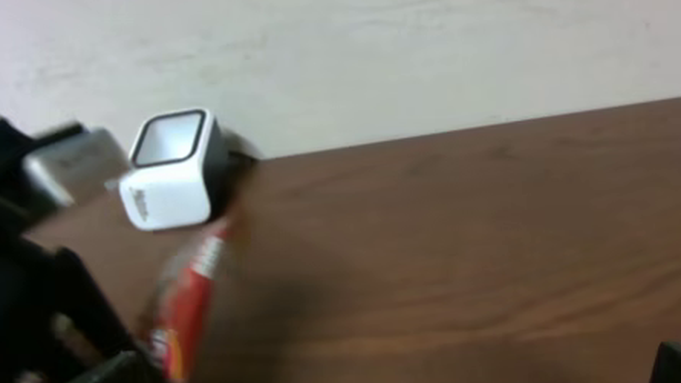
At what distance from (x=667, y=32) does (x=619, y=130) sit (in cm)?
12.6

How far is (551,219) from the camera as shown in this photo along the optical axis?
0.39 m

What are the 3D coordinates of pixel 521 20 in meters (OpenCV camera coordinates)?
(0.194, -0.184, 0.522)

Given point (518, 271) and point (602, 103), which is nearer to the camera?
point (518, 271)

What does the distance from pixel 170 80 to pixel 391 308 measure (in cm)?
39.8

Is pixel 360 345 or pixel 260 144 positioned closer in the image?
pixel 360 345

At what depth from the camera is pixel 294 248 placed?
0.44m

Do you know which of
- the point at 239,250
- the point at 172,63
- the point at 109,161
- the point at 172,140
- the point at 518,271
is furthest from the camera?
the point at 172,63

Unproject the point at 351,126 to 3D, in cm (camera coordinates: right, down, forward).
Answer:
(1.4, -7.7, 60.1)

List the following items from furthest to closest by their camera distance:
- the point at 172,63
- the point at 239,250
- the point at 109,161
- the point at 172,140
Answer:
1. the point at 172,63
2. the point at 172,140
3. the point at 239,250
4. the point at 109,161

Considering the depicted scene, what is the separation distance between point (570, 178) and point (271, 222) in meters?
0.29

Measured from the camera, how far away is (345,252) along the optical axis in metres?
0.42

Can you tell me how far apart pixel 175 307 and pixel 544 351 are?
0.678 ft

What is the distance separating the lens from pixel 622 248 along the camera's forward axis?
34.2 cm

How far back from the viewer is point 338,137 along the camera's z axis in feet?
2.00

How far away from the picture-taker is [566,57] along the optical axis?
1.753 ft

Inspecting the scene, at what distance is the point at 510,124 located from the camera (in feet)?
1.86

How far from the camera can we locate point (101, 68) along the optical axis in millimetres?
599

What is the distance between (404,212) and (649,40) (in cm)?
34.0

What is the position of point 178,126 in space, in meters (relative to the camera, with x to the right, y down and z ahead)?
(-0.171, -0.069, 0.551)

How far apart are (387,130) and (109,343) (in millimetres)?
449

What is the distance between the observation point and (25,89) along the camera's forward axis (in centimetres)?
62.2
